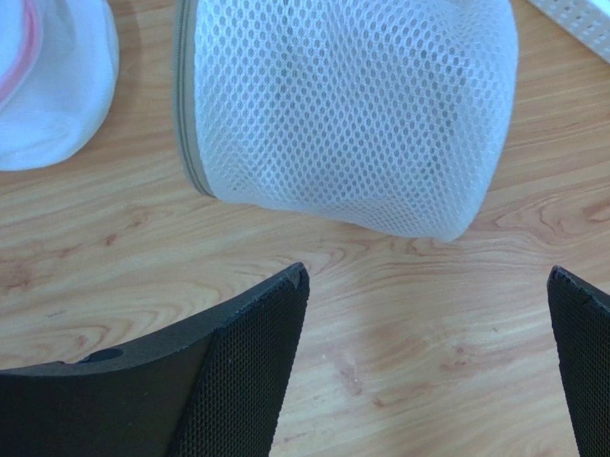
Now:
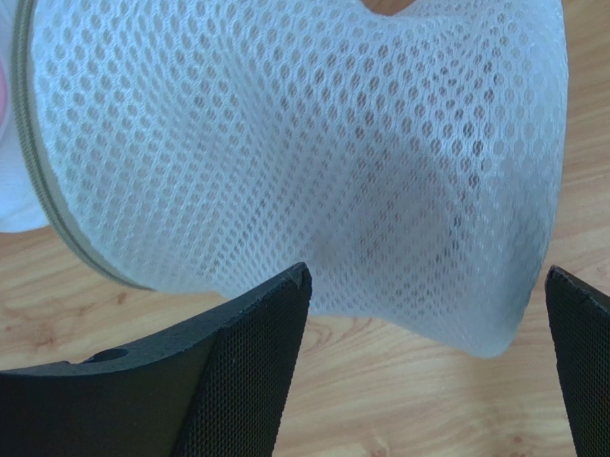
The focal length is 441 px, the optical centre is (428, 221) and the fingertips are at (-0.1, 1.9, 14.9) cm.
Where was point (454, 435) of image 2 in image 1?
[410, 349]
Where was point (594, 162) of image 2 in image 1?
[514, 137]
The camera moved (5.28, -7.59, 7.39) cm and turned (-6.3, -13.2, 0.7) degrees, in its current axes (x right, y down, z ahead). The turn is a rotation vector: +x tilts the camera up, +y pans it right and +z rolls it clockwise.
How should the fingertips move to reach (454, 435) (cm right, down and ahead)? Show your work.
Match in image 1: (410, 349)
Lens distortion: small
With the camera's turn undone = (410, 349) rotated by (6.3, 13.2, -0.7) degrees = (513, 299)
Disparity in y = 299 - 435 = -136 px
Pixels from centre = 299 - 221 = 78 px
Depth = (focal length · move down - pixels from centre · move ahead) / disparity = (441 · (-7.59) - 78 · 7.39) / (-136) = (-3347.19 - 576.42) / (-136) = -3923.61 / (-136) = 28.9 cm
Right of the camera = (x - centre x) · depth / focal length = (454 - 428) · 28.9 / 441 = 1.7 cm
Down from the camera = (y - centre y) · depth / focal length = (435 - 221) · 28.9 / 441 = 14.0 cm
Offset = (right, down, depth) - fingertips = (1.7, 14.0, 28.9) - (-0.1, 1.9, 14.9) = (1.8, 12.1, 14.0) cm
Would closing now pinch that exact spot? no
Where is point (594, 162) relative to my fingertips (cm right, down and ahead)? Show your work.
Match in image 1: (514, 137)
Lens distortion: small
With the camera's turn undone = (514, 137) rotated by (6.3, 13.2, -0.7) degrees = (629, 75)
Disparity in y = 75 - 162 = -87 px
Pixels from centre = 75 - 221 = -146 px
Depth = (focal length · move down - pixels from centre · move ahead) / disparity = (441 · (-7.59) - (-146) · 7.39) / (-87) = (-3347.19 - (-1078.94)) / (-87) = -2268.25 / (-87) = 26.1 cm
Right of the camera = (x - centre x) · depth / focal length = (594 - 428) · 26.1 / 441 = 9.8 cm
Down from the camera = (y - centre y) · depth / focal length = (162 - 221) · 26.1 / 441 = -3.5 cm
Offset = (right, down, depth) - fingertips = (9.8, -3.5, 26.1) - (-0.1, 1.9, 14.9) = (9.9, -5.4, 11.2) cm
Would closing now pinch that exact spot? no
